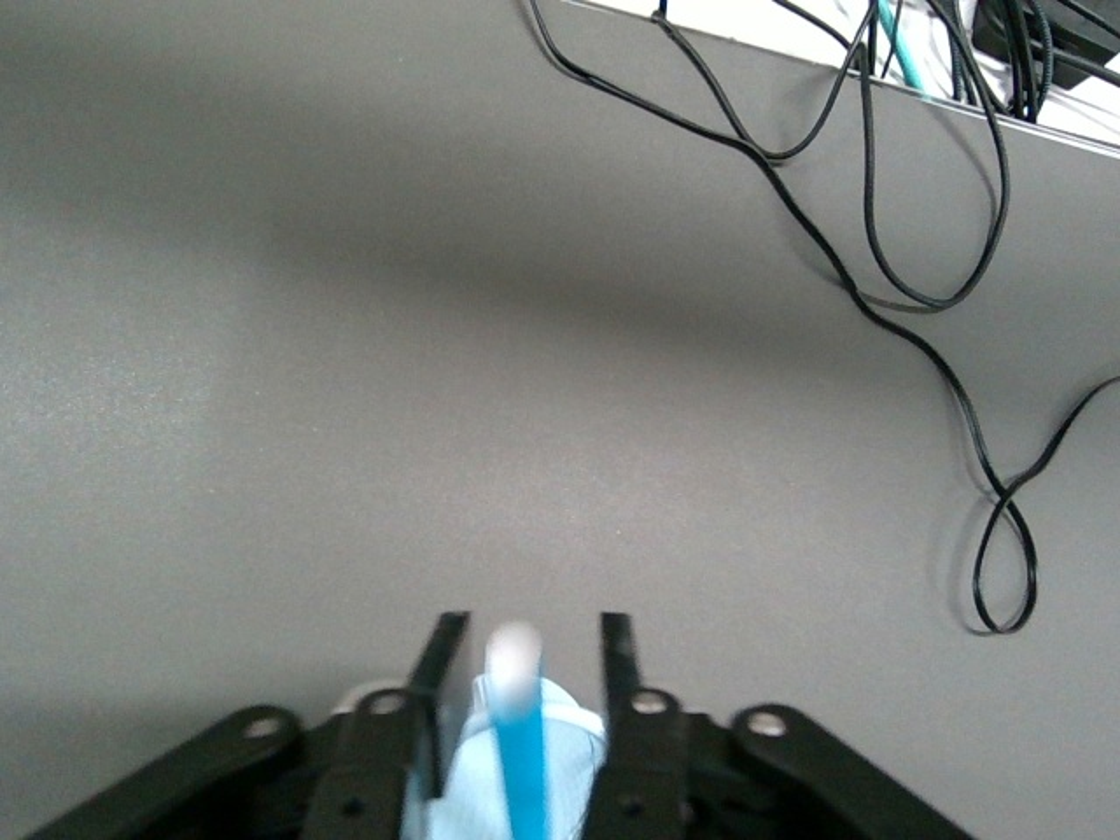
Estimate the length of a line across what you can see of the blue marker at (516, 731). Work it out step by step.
Physical size ≈ 1.4 cm
Endpoints: (496, 732), (544, 730)
Apparent size = √((544 − 496)² + (732 − 730)²) = 48 px
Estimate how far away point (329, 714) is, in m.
0.28
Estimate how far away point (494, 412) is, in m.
0.32
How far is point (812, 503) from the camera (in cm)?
34.7
